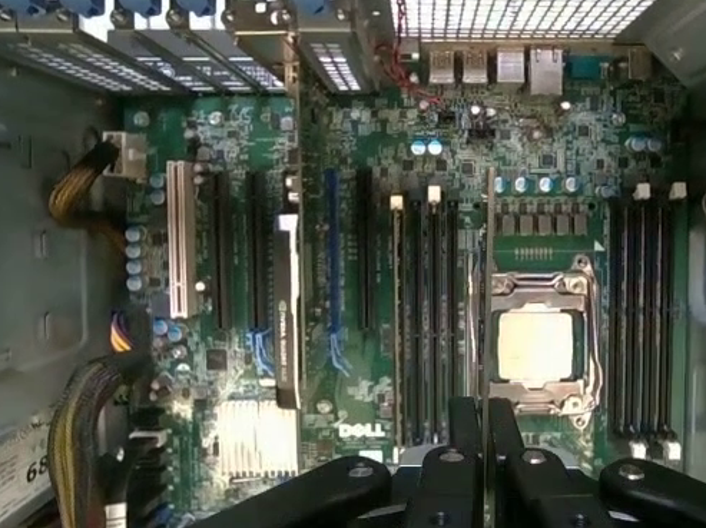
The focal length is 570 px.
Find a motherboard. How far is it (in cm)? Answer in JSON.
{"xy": [350, 261], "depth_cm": 32.2}
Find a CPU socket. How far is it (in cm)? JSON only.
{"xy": [544, 351], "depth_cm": 32.1}
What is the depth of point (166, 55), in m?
0.24
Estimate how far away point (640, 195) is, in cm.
30.7
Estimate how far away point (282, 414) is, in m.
0.32
